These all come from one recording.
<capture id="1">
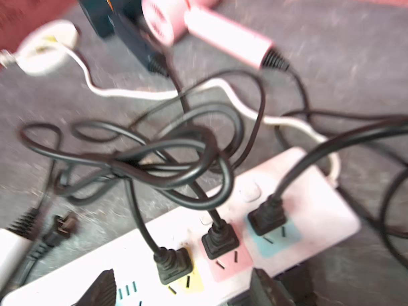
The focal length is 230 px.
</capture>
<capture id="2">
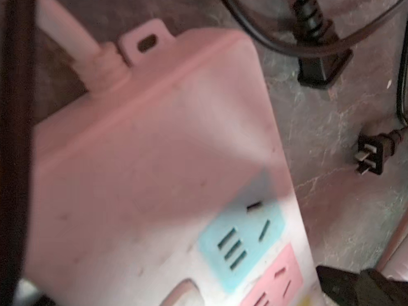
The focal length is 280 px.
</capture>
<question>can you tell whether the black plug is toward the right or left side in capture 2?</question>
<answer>Right</answer>
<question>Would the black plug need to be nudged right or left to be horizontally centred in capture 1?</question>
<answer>Left</answer>
